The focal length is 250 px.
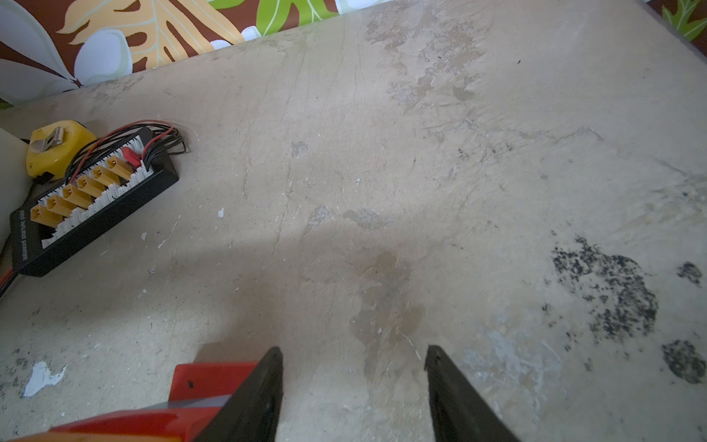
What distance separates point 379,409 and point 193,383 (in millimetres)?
112

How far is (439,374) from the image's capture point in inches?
2.95

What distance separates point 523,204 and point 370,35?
232 mm

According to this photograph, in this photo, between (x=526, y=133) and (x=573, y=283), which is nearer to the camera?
(x=573, y=283)

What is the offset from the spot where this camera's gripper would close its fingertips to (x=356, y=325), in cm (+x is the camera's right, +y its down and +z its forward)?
(0.4, 1.4, 6.8)

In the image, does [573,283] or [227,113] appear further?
[227,113]

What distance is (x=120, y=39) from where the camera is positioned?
1.069 feet

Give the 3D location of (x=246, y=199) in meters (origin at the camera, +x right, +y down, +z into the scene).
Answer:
(-0.092, -0.016, 0.215)

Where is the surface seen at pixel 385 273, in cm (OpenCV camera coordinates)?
(2.3, 3.6, 17.2)

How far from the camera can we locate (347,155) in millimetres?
217

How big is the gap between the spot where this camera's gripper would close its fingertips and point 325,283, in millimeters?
84

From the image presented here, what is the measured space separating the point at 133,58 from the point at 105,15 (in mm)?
51

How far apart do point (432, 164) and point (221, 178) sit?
0.614 ft

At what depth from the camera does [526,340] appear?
5.71 inches

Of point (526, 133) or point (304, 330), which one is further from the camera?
point (526, 133)

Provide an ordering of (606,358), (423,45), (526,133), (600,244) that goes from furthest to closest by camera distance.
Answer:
(423,45) → (526,133) → (600,244) → (606,358)

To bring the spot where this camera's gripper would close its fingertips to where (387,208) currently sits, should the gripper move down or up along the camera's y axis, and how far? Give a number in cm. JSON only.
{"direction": "up", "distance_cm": 5.8}

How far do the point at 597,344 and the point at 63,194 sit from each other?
40.5 cm

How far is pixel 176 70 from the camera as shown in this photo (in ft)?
1.02

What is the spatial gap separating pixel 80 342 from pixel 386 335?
0.754 ft

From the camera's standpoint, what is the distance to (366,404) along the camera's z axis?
0.14m

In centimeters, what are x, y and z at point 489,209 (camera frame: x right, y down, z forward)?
(9.8, -0.6, 17.9)

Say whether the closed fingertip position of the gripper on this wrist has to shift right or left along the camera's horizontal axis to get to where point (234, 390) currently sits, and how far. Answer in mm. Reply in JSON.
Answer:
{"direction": "left", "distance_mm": 68}

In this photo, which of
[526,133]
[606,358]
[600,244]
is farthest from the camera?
[526,133]

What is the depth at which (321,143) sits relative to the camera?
0.23 meters

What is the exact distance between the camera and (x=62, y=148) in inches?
9.74

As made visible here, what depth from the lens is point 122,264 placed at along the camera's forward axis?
20.9 centimetres
